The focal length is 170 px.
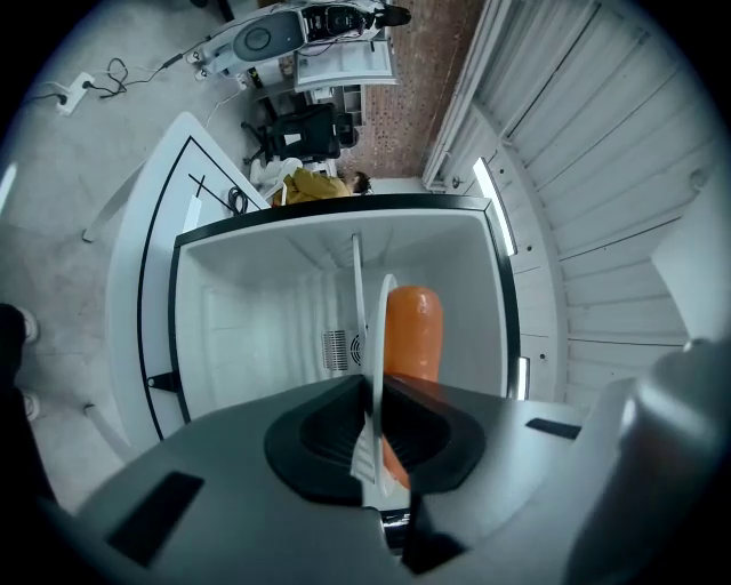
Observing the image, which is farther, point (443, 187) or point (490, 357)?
point (443, 187)

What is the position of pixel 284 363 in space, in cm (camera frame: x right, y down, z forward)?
(-18.1, 16.1, 34.6)

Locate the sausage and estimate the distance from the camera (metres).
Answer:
[411,330], 0.105 metres

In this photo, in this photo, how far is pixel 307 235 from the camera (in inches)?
7.86

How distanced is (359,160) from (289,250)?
3435 mm

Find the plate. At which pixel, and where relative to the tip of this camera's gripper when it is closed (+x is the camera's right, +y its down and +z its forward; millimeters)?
(378, 351), offset (-2, -22, -23)

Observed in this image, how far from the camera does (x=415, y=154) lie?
264.4cm

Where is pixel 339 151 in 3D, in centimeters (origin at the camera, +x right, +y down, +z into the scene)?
(-24.9, -131.0, 134.5)

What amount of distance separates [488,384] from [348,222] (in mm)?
256

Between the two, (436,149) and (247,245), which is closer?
(247,245)

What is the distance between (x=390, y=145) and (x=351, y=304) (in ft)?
10.83

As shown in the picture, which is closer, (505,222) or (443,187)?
(505,222)

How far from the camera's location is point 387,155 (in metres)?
2.67

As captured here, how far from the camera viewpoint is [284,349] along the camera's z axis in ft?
1.15

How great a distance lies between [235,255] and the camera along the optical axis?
20.8 cm

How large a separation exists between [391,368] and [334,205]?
16.8 centimetres

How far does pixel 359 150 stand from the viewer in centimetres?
249.7

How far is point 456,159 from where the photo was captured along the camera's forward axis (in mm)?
2402

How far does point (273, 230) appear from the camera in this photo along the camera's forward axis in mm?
176
